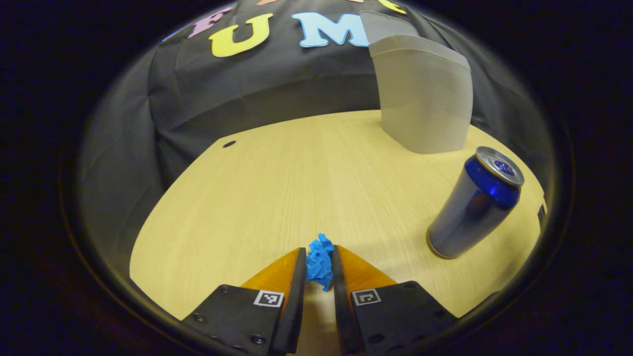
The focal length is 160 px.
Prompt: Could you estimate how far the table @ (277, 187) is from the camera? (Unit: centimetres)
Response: 26.7

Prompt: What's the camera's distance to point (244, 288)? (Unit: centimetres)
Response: 6.5

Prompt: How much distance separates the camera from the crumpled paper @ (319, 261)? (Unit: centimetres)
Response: 12.0

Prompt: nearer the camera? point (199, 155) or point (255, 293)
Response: point (255, 293)

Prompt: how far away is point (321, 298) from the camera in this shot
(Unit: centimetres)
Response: 11.1

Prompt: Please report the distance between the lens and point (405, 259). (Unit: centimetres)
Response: 13.0

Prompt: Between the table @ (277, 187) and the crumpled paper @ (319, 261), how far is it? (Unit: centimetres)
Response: 17.6

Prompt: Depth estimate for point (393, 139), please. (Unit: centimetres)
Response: 35.5

